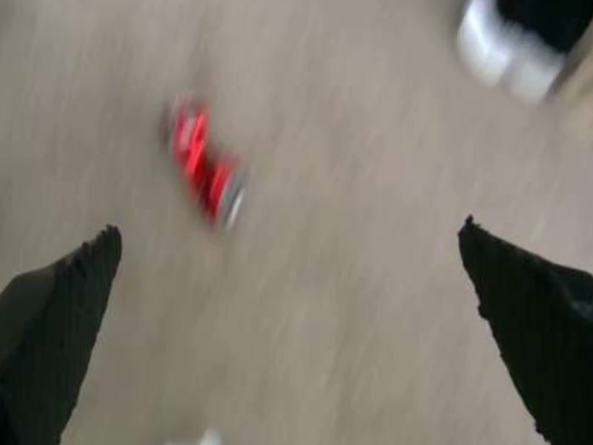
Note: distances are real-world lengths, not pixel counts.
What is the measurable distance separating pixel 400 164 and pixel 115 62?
43.0 centimetres

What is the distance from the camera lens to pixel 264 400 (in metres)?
0.44

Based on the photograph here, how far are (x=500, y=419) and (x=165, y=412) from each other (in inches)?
17.32

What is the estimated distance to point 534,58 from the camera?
0.94 m

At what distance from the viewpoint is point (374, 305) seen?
55.0 cm

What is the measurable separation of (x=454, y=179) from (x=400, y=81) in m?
0.16

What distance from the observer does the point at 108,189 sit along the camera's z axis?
446 mm

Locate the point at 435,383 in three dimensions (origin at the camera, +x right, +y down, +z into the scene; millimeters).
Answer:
(177, 156, 547)

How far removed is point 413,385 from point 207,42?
44.6cm

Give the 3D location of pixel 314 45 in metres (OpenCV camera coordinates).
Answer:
(0.027, -0.215, 0.691)

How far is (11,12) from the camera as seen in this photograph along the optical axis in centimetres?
47.4

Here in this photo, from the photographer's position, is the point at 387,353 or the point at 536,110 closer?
the point at 387,353

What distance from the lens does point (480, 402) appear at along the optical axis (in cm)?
56.8

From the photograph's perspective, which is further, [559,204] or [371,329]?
[559,204]

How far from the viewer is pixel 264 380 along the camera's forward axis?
44.8 centimetres

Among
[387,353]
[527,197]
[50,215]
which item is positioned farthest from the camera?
[527,197]

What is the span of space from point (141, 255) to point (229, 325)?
0.11 metres

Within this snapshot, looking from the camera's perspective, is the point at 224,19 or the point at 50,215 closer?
the point at 50,215

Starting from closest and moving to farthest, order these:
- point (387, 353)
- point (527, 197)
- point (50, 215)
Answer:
1. point (50, 215)
2. point (387, 353)
3. point (527, 197)

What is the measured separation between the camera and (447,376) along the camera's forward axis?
0.56 meters

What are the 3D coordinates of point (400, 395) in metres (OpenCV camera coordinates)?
(0.127, 0.160, 0.517)

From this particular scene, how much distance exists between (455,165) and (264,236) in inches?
15.21

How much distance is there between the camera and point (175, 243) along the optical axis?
18.08 inches
